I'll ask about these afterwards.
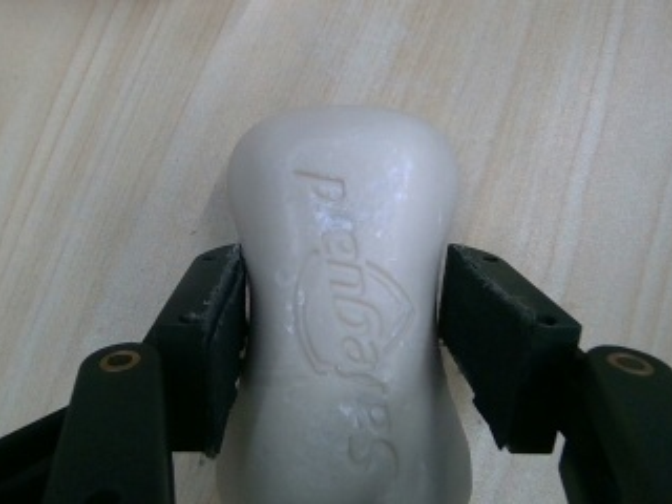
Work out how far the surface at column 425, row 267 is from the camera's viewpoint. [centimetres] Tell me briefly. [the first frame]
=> I'd estimate 8.4 centimeters.
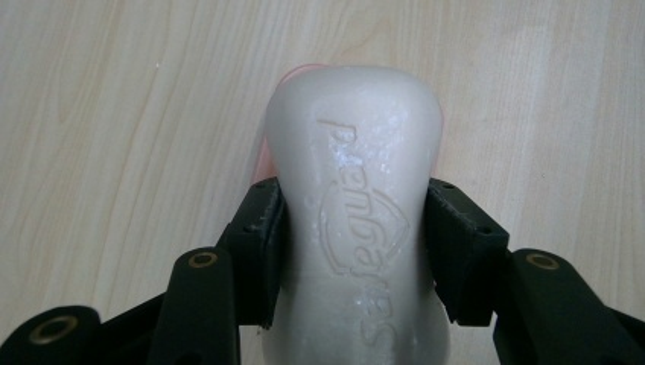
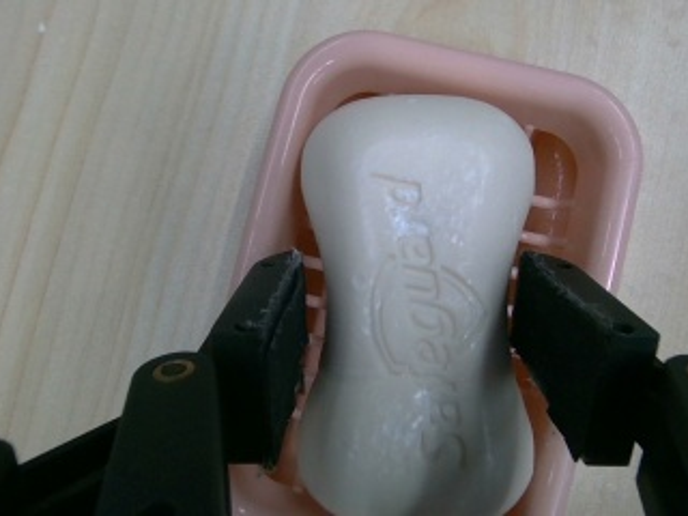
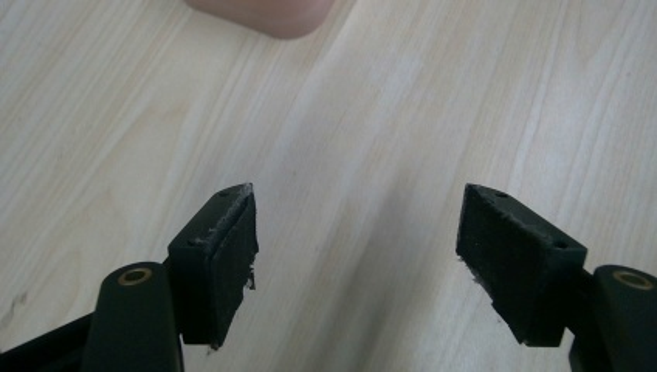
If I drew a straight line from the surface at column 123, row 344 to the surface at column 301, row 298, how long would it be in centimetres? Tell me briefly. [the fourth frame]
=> Around 9.8 centimeters.
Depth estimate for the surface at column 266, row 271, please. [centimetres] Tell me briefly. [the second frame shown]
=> About 7.0 centimeters from the camera.
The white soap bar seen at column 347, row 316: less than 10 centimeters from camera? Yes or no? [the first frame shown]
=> yes
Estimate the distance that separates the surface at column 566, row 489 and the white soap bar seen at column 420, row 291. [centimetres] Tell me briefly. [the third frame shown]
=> approx 6.4 centimeters
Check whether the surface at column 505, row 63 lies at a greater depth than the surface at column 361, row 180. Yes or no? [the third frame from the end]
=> yes
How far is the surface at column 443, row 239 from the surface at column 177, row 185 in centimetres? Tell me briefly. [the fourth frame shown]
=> Just about 12.4 centimeters.
